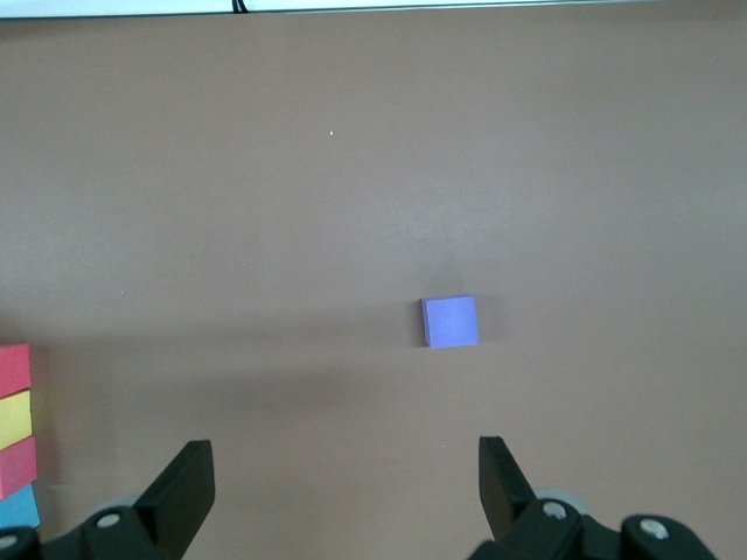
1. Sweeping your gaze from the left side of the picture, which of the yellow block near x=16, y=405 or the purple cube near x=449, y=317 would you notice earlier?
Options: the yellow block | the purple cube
the yellow block
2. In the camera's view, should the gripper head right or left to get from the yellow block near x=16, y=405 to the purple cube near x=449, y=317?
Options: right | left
right
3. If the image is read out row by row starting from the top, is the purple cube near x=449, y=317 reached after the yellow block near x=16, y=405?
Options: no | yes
no
